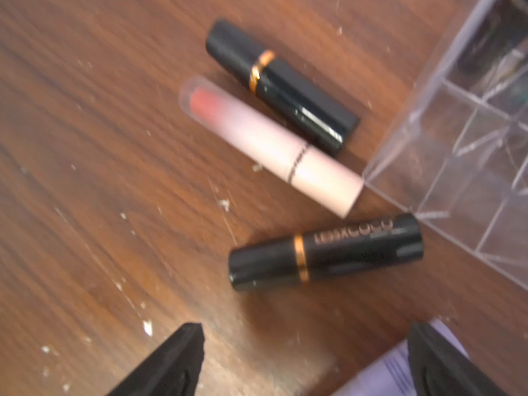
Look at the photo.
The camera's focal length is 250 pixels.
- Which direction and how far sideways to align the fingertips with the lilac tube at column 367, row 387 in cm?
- 2.9 cm to the right
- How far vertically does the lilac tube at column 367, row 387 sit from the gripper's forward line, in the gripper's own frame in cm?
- 2.4 cm down
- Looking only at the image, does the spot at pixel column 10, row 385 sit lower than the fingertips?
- yes
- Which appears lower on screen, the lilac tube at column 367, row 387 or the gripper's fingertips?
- the lilac tube at column 367, row 387
